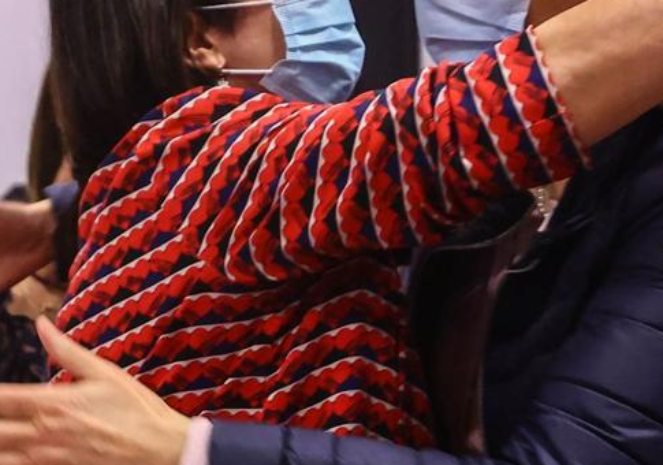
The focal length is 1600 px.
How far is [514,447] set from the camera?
1.05 meters

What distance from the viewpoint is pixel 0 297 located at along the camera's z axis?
87.6 inches

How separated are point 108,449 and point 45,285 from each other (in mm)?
1139

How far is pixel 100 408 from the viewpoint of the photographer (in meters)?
1.02

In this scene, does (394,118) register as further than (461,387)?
No

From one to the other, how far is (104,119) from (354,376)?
1.17 feet

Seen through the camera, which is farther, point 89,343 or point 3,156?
point 3,156

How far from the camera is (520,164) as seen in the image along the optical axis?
0.99 meters

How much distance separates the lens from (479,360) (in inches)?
47.8

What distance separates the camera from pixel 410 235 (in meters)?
1.03

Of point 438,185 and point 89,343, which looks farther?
point 89,343

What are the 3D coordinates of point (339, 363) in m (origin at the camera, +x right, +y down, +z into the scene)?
(0.01, 0.09, 1.15)

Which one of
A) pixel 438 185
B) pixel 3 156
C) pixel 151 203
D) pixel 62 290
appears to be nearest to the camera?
pixel 438 185

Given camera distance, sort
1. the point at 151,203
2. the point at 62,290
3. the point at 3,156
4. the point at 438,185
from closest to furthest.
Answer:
the point at 438,185 → the point at 151,203 → the point at 62,290 → the point at 3,156

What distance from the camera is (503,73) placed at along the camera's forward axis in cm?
100

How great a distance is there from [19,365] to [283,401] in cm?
118

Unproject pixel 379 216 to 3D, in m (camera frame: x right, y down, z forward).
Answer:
(0.03, -0.01, 1.02)

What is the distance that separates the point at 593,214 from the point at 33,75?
11.1 feet

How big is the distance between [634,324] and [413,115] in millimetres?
200

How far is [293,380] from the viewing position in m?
1.16

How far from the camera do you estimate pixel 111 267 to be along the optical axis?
47.2 inches

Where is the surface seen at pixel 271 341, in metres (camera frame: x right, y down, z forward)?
(-0.04, 0.08, 1.17)

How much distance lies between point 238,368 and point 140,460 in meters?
0.17
